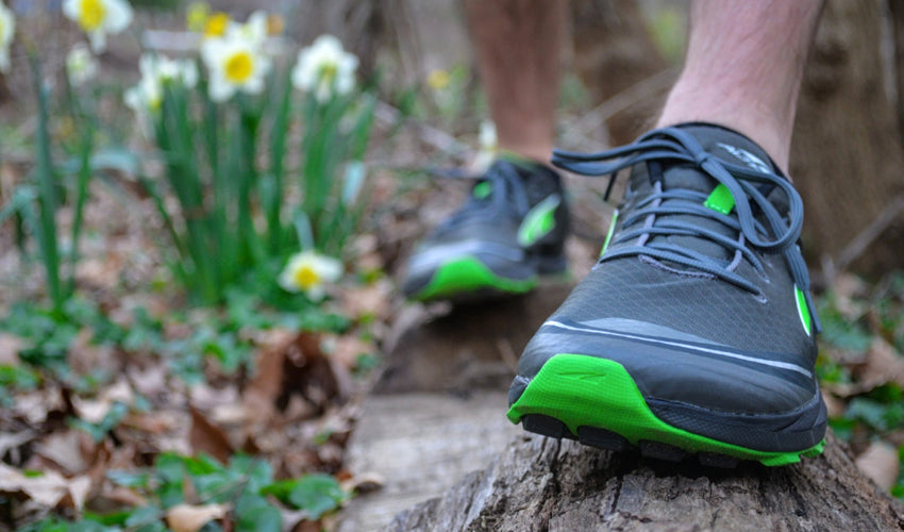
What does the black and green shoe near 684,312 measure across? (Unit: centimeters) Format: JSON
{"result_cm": 10}
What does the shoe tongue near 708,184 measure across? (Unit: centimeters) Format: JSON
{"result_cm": 6}
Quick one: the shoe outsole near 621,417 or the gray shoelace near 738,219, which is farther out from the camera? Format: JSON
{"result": "gray shoelace"}
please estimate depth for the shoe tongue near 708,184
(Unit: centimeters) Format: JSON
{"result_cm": 51}
